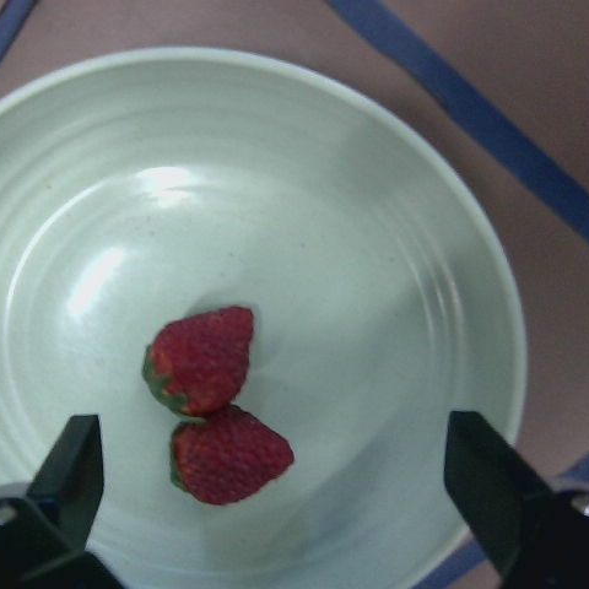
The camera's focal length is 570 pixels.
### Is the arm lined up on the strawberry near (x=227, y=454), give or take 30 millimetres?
Yes

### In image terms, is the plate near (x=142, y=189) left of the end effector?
Yes

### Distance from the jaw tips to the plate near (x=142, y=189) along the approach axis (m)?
0.028 metres

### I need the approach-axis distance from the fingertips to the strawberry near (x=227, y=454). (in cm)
1.1 centimetres

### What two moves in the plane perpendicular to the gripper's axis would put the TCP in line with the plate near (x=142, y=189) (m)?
Left 0.039 metres; up 0.065 metres

